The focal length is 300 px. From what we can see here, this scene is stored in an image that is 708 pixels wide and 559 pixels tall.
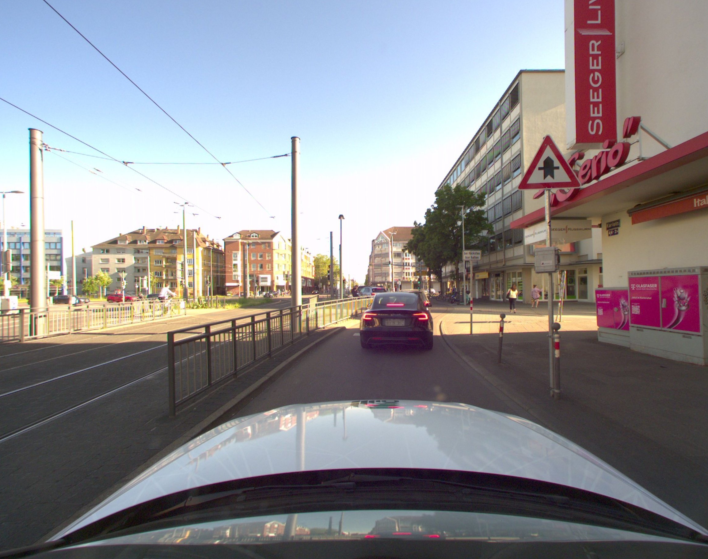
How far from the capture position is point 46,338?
32.6ft

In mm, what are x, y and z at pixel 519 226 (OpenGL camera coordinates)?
(5203, 1627, -9024)

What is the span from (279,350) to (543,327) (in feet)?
29.5

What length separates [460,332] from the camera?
965 centimetres

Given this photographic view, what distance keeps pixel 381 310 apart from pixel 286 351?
7.68 ft

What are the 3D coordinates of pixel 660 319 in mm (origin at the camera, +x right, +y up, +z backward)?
(6103, -793, -5539)

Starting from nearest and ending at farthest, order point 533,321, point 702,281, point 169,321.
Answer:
point 702,281
point 533,321
point 169,321

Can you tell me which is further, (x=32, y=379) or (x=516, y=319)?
(x=516, y=319)

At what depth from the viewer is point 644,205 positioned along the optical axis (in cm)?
598

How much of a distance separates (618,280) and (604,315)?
93 cm

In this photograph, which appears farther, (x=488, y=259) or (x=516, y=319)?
(x=488, y=259)

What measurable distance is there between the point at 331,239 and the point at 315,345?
759 inches

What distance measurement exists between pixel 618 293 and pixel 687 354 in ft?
6.26

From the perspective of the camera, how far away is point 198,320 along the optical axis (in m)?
14.8

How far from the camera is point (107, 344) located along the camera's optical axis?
8.60m

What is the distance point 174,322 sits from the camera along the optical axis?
13.9 m

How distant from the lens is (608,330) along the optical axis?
7.00 metres

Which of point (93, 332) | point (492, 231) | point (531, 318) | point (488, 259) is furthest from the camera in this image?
point (488, 259)

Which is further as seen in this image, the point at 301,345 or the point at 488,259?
the point at 488,259

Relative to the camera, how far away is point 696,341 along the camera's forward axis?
4891 millimetres

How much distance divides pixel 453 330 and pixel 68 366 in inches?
387

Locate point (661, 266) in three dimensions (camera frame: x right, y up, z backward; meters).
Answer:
(6.61, 0.27, -6.00)

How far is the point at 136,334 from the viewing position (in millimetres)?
10585
